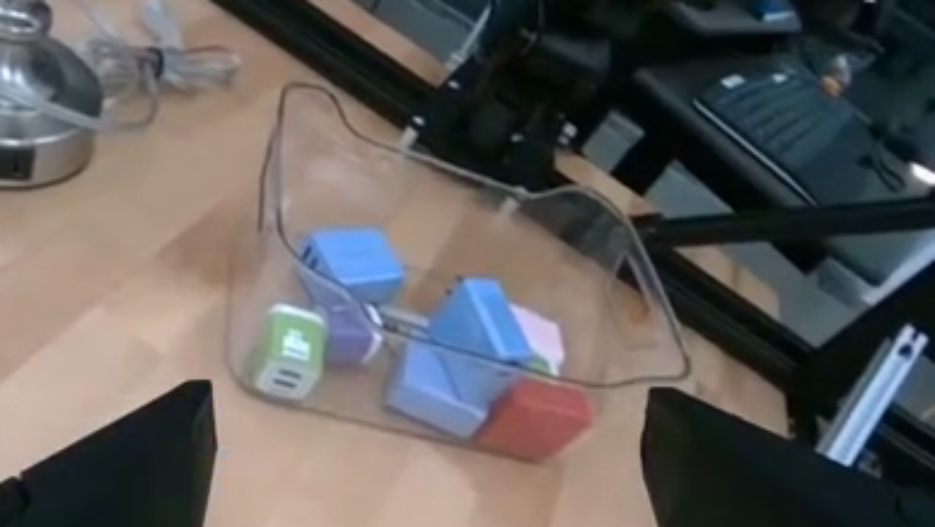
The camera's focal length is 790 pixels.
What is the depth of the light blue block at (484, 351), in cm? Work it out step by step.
Physical size ≈ 6.6 cm
Edges: (454, 286), (503, 392)
Size in pixels = √((503 - 454)² + (392 - 286)²) = 117 px
Distance from the camera = focal length × physical size / size in pixels = 790 × 6.6 / 117 = 44.6 cm
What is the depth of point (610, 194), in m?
0.81
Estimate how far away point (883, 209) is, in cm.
58.5
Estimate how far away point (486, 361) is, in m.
0.41
